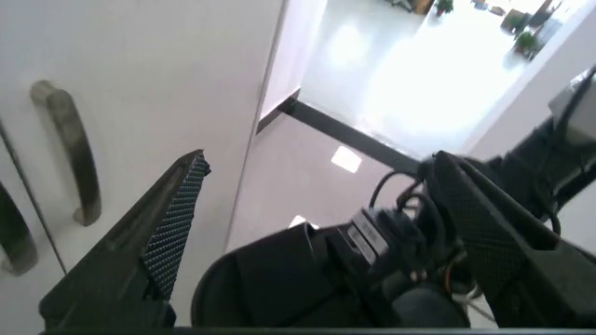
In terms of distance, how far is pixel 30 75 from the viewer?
0.122 m

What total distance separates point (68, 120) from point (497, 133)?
4.197ft

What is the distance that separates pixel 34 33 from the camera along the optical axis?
118 millimetres

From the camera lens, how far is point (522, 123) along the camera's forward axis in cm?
103.8

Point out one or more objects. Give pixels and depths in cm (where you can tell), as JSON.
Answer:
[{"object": "door handle", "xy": [79, 154], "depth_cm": 14.4}, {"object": "floor", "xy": [419, 65]}]

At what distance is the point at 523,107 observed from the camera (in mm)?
1024

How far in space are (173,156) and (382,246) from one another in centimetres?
18.5

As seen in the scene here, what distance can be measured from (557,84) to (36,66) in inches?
48.91

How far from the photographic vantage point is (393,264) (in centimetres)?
21.3

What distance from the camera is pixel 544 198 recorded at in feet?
0.889

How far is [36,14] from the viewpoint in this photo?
0.377ft

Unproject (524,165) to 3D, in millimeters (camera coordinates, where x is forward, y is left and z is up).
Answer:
(280, -209, 6)

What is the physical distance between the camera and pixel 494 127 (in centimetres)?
110.4

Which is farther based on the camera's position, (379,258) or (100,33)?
(379,258)

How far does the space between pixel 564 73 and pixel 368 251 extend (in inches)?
43.25

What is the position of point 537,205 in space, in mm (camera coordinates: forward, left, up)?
(273, -216, -30)
